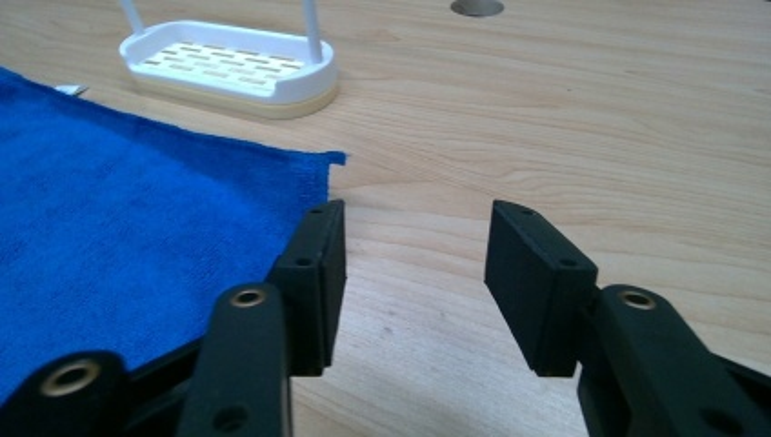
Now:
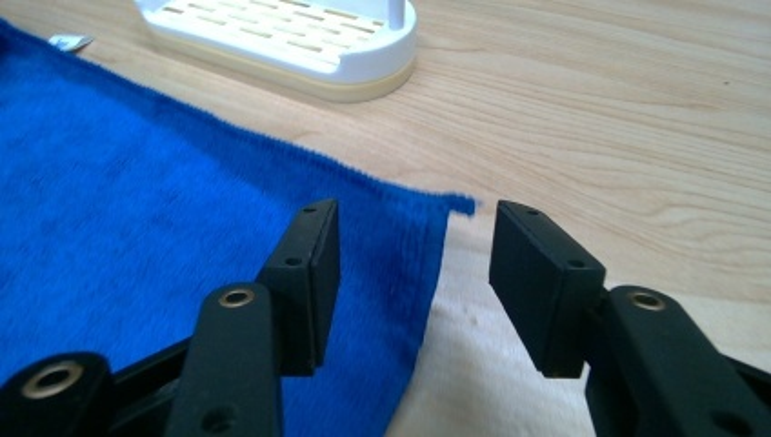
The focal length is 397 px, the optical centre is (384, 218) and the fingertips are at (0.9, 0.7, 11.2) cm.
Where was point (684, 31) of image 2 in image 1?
[544, 58]
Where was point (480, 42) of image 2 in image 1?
[390, 73]
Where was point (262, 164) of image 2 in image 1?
[213, 157]
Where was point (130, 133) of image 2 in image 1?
[115, 149]
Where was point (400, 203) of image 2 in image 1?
[298, 163]
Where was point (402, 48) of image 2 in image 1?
[324, 76]
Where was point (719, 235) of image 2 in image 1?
[547, 186]
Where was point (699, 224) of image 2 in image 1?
[534, 180]
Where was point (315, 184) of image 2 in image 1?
[250, 165]
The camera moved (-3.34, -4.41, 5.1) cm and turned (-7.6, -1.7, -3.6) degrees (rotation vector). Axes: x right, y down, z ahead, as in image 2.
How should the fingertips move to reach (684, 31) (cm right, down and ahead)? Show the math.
Same point in image 1: (544, 58)
Lens distortion: small
With the camera's turn undone = (544, 58) rotated by (7.6, 1.7, 3.6) degrees = (581, 2)
Disparity in x = 581 - 684 = -103 px
Pixels from centre = 581 - 384 = 197 px
Depth = (focal length × move right - pixels from centre × move ahead) / disparity = (397 × (-3.34) - 197 × 5.1) / (-103) = (-1325.98 - 1004.7) / (-103) = -2330.68 / (-103) = 22.6 cm
Right of the camera ≈ 17.3 cm
Down from the camera ≈ -10.7 cm
From the fingertips = (right, down, depth) - fingertips = (17.3, -10.7, 22.6) - (0.9, 0.7, 11.2) = (16.4, -11.4, 11.4) cm
Between the fingers? no
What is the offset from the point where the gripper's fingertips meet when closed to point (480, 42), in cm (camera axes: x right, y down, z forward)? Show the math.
Same point in image 1: (390, 73)
Lens distortion: small
With the camera's turn undone = (390, 73) rotated by (7.6, 1.7, 3.6) degrees = (414, 11)
Disparity in x = 414 - 480 = -66 px
Pixels from centre = 414 - 384 = 30 px
Depth = (focal length × move right - pixels from centre × move ahead) / disparity = (397 × (-3.34) - 30 × 5.1) / (-66) = (-1325.98 - 153) / (-66) = -1478.98 / (-66) = 22.4 cm
Right of the camera = (x - centre x) × depth / focal length = (480 - 384) × 22.4 / 397 = 5.4 cm
Down from the camera = (y - centre y) × depth / focal length = (42 - 218) × 22.4 / 397 = -9.9 cm
From the fingertips = (right, down, depth) - fingertips = (5.4, -9.9, 22.4) - (0.9, 0.7, 11.2) = (4.5, -10.6, 11.2) cm
Between the fingers? no
